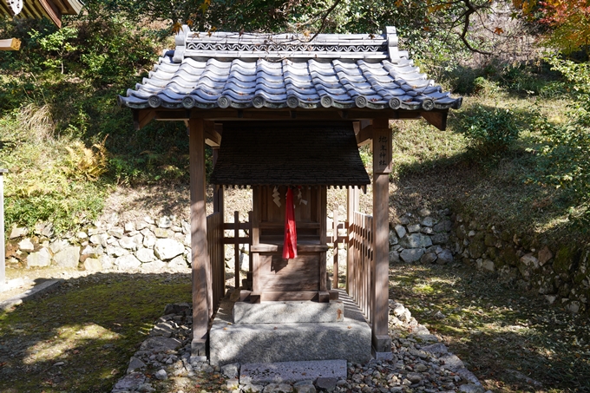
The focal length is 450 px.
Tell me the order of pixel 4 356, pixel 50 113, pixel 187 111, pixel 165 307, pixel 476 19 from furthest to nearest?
pixel 476 19
pixel 50 113
pixel 165 307
pixel 4 356
pixel 187 111

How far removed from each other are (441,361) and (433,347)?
39 cm

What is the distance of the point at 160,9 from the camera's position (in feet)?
42.8

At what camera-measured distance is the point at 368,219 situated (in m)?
5.69

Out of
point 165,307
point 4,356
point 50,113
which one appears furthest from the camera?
point 50,113

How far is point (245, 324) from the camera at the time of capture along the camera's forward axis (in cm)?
528

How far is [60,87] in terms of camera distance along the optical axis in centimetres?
1519

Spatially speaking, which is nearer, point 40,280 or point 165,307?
point 165,307

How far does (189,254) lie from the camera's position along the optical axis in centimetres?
1112

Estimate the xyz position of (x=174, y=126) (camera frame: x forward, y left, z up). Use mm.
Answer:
(14008, 3713, 2171)

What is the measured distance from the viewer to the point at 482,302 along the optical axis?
761 centimetres

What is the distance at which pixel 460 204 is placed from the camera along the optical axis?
434 inches

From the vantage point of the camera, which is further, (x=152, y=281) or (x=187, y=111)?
(x=152, y=281)

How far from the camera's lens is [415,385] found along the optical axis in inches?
177

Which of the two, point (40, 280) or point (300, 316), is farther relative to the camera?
point (40, 280)

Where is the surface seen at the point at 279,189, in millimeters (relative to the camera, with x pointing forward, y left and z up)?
(5652, 189, 87)

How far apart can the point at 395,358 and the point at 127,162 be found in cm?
962

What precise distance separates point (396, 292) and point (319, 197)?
3.74 metres

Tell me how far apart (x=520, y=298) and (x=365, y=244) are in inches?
141

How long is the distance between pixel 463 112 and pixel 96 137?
11.3 metres

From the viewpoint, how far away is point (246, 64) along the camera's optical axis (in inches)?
226

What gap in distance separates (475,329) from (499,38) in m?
13.5

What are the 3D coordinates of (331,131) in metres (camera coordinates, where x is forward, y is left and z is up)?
(5.55, -0.45, 0.80)
